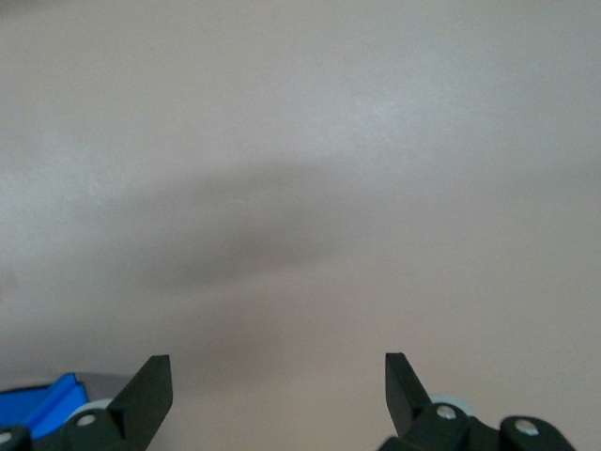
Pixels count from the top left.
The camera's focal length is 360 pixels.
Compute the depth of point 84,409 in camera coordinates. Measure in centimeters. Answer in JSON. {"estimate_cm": 11.1}
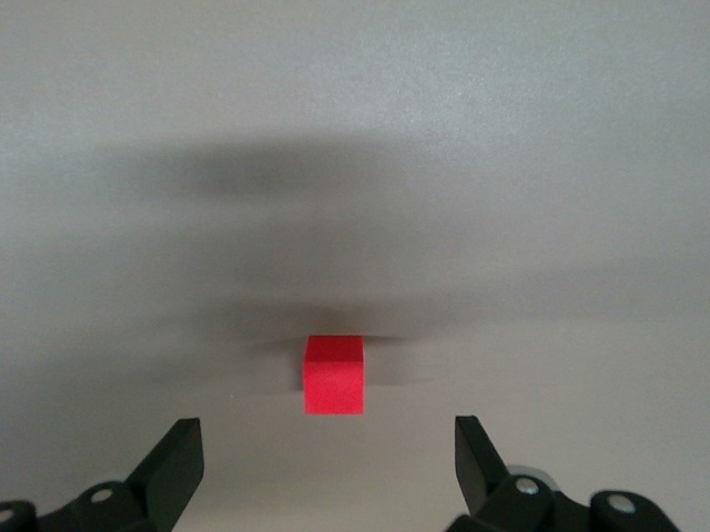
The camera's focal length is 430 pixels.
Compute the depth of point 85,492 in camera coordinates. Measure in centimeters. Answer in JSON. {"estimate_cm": 10.3}
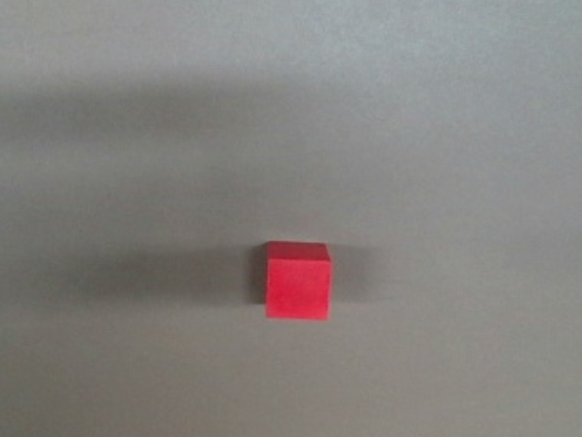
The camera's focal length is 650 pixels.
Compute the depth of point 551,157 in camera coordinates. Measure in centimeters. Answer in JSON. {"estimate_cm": 37.8}
